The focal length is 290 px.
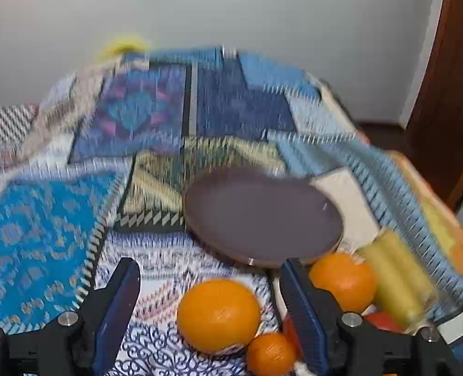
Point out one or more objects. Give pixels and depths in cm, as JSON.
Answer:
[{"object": "quilt", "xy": [35, 243], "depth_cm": 25.3}, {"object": "plate", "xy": [262, 218], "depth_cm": 33.7}, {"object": "oranges", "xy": [218, 317], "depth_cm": 18.3}]

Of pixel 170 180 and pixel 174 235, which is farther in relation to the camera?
pixel 170 180

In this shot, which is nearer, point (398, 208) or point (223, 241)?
point (223, 241)

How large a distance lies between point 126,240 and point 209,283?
122mm

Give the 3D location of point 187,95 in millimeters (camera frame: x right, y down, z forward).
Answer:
(-85, -182, 538)

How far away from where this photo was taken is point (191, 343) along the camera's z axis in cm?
18.3

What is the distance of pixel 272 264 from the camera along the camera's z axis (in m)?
0.258

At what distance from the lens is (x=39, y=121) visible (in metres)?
0.565

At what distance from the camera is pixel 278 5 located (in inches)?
50.75

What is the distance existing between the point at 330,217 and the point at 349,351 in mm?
288

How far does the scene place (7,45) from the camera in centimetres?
95.2

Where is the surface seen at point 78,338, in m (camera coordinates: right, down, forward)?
(-0.041, 0.042, 0.062)

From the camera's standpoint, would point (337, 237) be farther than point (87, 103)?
No

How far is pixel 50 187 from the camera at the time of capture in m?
0.347

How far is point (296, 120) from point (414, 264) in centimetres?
37.6

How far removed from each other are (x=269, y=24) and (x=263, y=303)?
1493 millimetres

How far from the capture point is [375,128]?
6.793 feet

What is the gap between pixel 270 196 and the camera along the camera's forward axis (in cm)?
37.1
